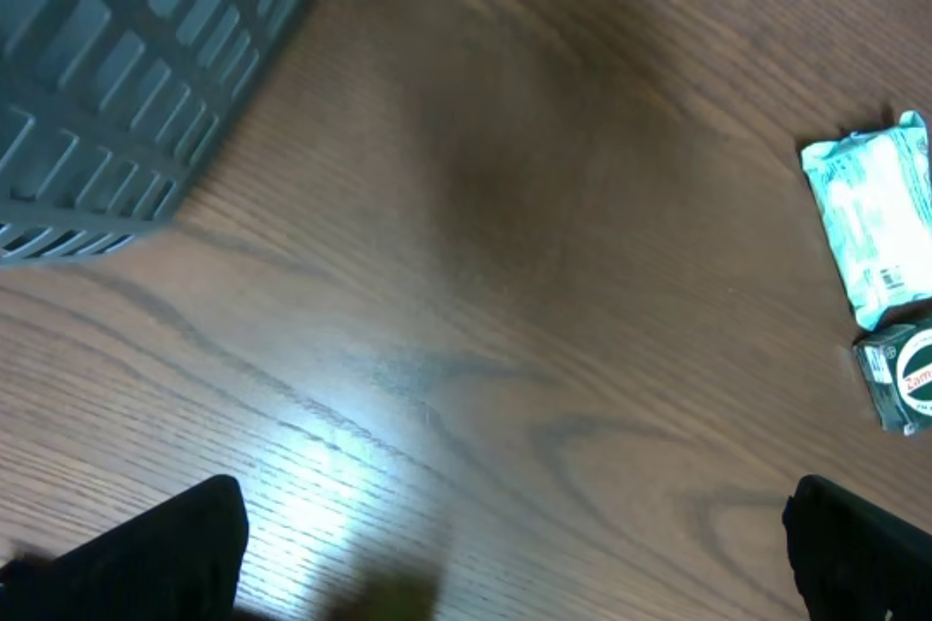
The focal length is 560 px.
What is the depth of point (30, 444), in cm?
30.1
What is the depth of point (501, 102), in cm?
33.5
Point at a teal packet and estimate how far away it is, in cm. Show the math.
Location: (896, 249)
Endpoints: (859, 133), (918, 299)
Apparent span = sqrt((918 - 859)**2 + (299 - 133)**2) = 176 px
Real span ~ 11.1 cm
Distance from the camera = focal length * real span / apparent span = 560 * 11.1 / 176 = 35.3 cm
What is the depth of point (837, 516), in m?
0.079
